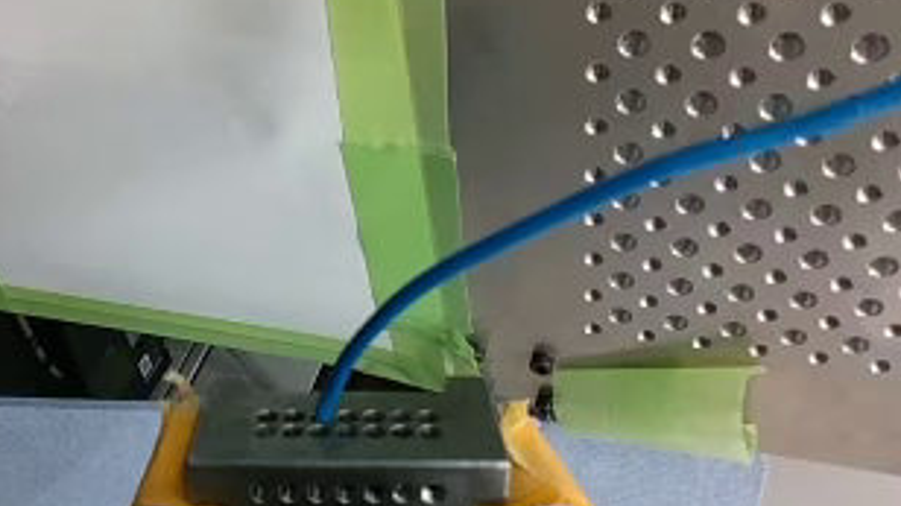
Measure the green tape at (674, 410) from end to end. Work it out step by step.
Physical size ≈ 7.5 cm
Endpoints: (557, 413), (744, 413)
Size in the image = 744 − 557 = 187 px
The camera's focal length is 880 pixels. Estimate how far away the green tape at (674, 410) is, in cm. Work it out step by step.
Distance from the camera = focal length × physical size / size in the image = 880 × 7.5 / 187 = 35.3 cm
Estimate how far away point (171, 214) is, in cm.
40.1
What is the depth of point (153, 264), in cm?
43.6
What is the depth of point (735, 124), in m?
0.269
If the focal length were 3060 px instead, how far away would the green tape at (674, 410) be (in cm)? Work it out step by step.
Distance from the camera = focal length × physical size / size in the image = 3060 × 7.5 / 187 = 122.7 cm
